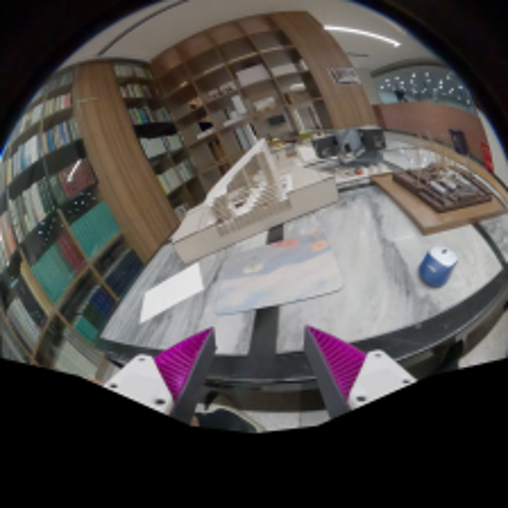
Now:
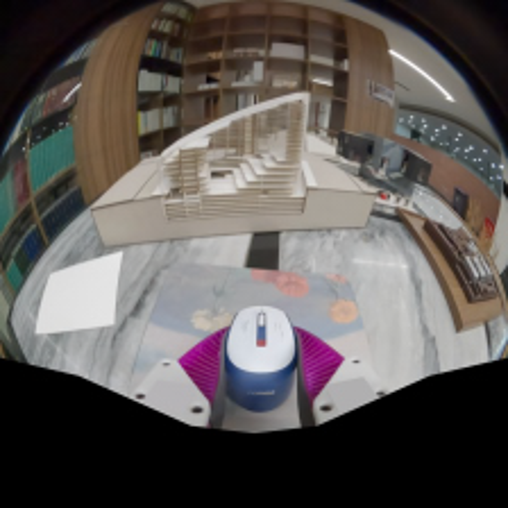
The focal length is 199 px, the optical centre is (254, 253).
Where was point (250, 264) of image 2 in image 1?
[268, 243]
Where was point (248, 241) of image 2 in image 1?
[266, 234]
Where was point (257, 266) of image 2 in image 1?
[272, 242]
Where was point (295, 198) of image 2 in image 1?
[283, 201]
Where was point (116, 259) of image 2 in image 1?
[195, 266]
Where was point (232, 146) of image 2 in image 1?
[240, 186]
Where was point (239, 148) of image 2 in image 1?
[244, 186]
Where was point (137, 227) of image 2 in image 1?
[203, 246]
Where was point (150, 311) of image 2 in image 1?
[222, 276]
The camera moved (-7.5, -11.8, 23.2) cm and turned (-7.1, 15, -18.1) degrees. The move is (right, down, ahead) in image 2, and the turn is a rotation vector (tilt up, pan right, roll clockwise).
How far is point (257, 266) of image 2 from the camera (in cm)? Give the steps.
Same point in image 1: (272, 242)
Lens distortion: small
Corrected for the turn = (272, 242) rotated by (7.1, -15, 18.1) degrees = (227, 215)
Shift in y = 215 - 266 = -51 px
Pixels from centre = 215 - 253 = -38 px
Depth = (focal length × move down - pixels from centre × move ahead) / shift = (199 × (-11.8) - (-38) × 23.2) / (-51) = (-2348.2 - (-881.6)) / (-51) = -1466.6 / (-51) = 28.8 cm
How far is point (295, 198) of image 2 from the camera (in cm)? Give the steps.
Same point in image 1: (283, 201)
Lens distortion: small
Corrected for the turn = (283, 201) rotated by (7.1, -15, 18.1) degrees = (251, 179)
Shift in x = 251 - 295 = -44 px
Pixels from centre = 251 - 254 = -3 px
Depth = (focal length × move right - pixels from centre × move ahead) / shift = (199 × (-7.5) - (-3) × 23.2) / (-44) = (-1492.5 - (-69.6)) / (-44) = -1422.9 / (-44) = 32.3 cm
